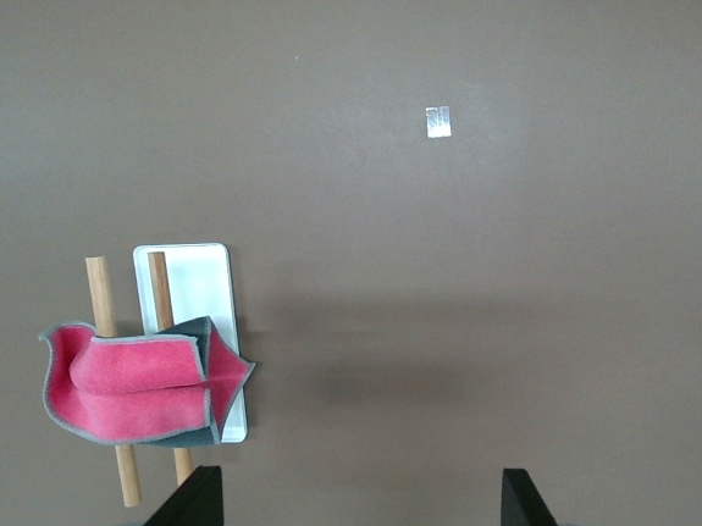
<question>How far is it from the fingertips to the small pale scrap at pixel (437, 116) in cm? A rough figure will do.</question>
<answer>42</answer>
